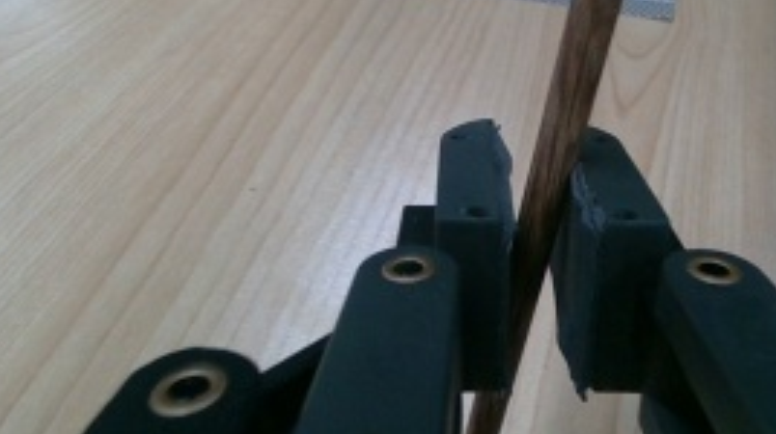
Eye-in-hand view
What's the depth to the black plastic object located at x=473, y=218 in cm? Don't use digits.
Eight centimetres.
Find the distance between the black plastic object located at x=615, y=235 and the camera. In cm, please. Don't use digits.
Eight centimetres.
